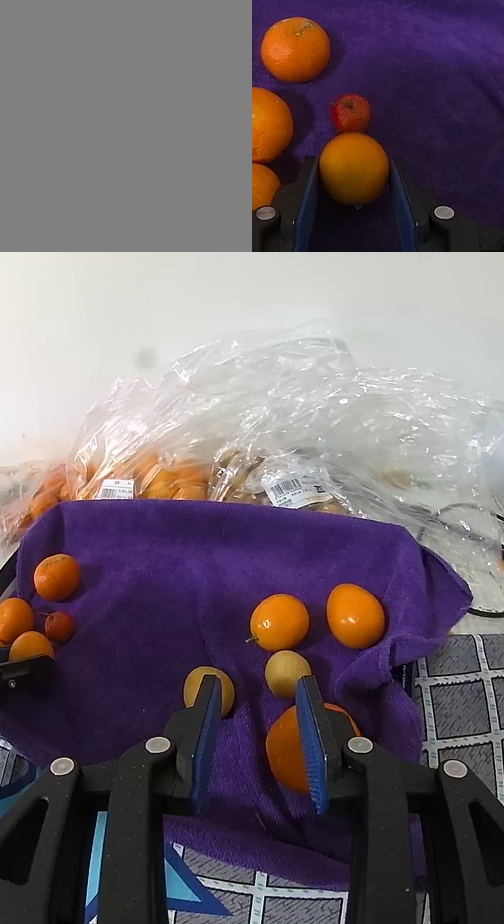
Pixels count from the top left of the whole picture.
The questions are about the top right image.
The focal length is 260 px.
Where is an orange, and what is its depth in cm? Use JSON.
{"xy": [354, 167], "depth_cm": 10.7}
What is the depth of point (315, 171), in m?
0.10
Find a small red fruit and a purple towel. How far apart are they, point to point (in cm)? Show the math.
Small red fruit: pixel (351, 112), depth ~ 13.4 cm
Purple towel: pixel (422, 41), depth ~ 19.2 cm
Difference in the image plane ~ 7.4 cm
Depth difference = 19.2 - 13.4 = 5.8 cm
Distance = sqrt(difference in the image plane**2 + depth difference**2) = sqrt(7.4**2 + 5.8**2) = 9.4 cm
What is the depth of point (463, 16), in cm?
20.9
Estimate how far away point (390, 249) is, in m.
0.12
